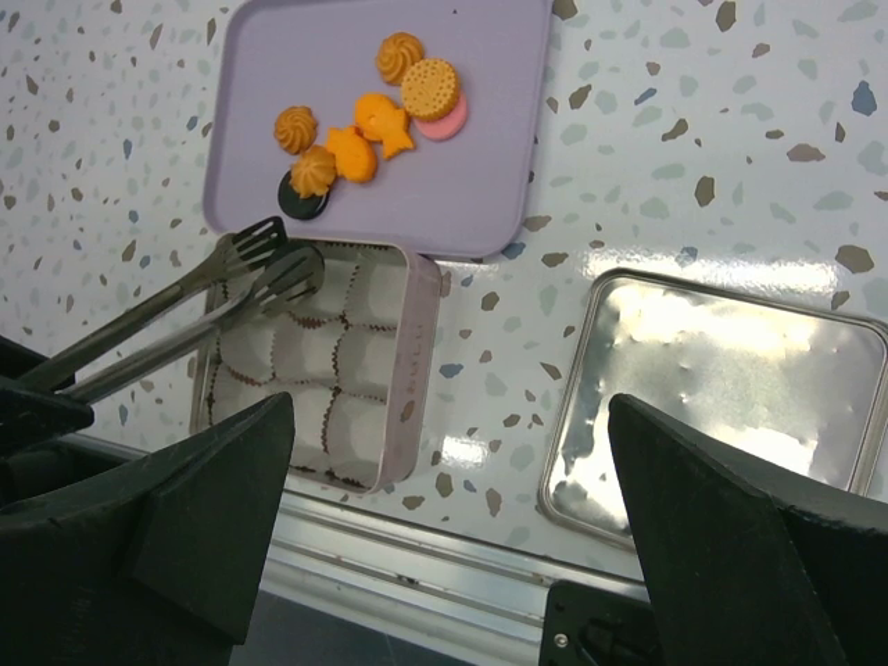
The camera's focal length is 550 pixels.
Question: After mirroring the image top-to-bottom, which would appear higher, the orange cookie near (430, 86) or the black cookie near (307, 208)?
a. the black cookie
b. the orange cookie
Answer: a

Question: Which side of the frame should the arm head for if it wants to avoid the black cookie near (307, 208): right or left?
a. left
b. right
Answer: b

